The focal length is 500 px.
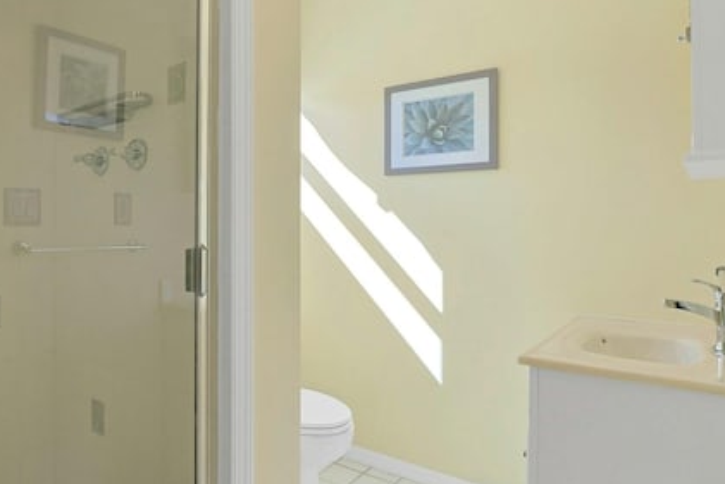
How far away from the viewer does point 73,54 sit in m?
1.13

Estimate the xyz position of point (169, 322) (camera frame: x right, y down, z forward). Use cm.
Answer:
(-46, 19, 114)

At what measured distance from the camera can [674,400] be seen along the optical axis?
4.39 ft

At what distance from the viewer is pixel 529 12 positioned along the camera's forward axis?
234cm

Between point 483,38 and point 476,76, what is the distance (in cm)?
17

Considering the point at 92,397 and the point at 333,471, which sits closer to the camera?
the point at 92,397

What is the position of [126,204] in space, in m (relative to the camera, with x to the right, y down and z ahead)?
(-0.60, -0.10, 1.20)

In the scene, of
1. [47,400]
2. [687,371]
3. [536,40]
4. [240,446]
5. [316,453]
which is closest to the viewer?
[240,446]

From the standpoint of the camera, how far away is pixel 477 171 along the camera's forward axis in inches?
96.3

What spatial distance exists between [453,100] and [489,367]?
1258mm

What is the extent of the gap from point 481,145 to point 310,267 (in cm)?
117

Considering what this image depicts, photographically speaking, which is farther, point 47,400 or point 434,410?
point 434,410

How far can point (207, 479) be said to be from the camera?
1008 mm

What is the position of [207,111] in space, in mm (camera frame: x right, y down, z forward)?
(-322, -269, 1006)

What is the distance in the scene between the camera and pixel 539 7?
2.32 m

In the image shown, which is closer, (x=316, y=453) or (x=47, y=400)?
(x=47, y=400)

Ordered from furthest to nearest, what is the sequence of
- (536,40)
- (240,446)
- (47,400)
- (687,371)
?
(536,40) → (687,371) → (47,400) → (240,446)

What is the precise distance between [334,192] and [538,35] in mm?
1225

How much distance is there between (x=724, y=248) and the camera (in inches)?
79.5

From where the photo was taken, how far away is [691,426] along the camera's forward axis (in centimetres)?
132

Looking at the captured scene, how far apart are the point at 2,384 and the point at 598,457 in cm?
152

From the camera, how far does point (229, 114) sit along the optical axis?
3.20ft

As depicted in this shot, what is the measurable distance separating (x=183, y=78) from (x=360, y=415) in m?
2.15
